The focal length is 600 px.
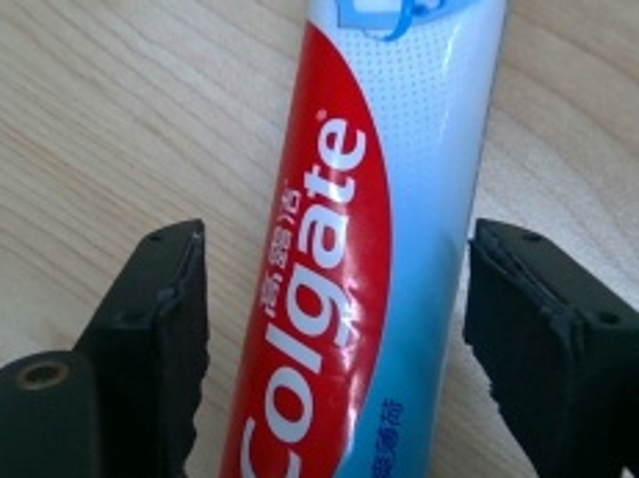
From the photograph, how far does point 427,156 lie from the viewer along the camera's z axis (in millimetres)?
114

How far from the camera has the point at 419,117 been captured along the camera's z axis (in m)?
0.116

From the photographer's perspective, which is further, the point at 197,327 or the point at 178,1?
the point at 178,1

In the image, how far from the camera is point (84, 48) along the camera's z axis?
0.164 meters

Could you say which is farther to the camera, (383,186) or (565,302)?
(383,186)

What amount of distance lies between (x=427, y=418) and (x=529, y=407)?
0.016 metres

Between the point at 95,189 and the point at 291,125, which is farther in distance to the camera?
the point at 95,189

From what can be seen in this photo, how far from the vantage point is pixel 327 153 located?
0.115 m

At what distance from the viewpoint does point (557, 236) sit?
13.9cm

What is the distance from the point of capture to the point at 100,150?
15.6cm

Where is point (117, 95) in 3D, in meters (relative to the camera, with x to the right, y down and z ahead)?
(-0.055, -0.039, 0.160)

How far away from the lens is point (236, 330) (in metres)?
0.142

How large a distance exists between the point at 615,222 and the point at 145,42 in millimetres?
127

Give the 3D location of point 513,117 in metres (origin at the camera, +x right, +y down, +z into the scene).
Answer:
(0.046, -0.029, 0.147)

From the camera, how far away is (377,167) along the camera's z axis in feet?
0.372

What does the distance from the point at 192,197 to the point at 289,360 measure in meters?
0.060

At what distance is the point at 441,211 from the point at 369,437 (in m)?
0.041
